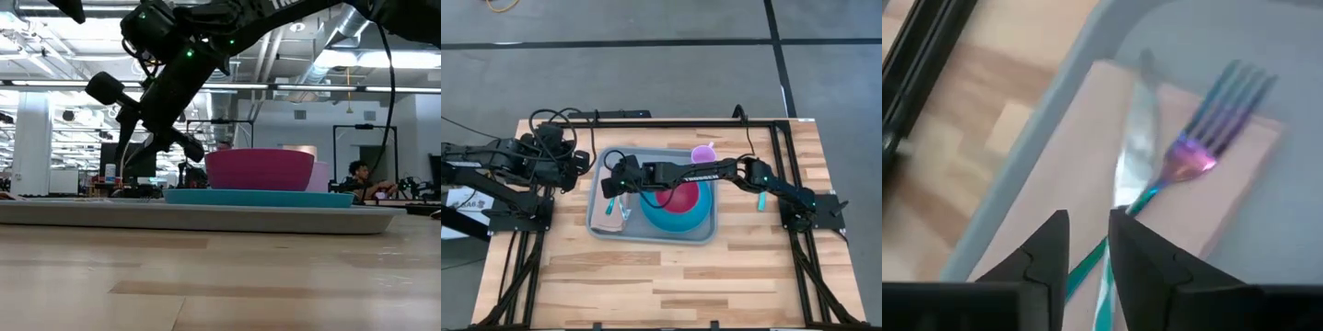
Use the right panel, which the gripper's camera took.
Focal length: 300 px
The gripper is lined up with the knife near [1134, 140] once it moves 3.7cm to the right and 0.6cm up.
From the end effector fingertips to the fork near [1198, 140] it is 10.0cm.
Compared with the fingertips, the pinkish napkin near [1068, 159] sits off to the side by 0.5cm to the left.
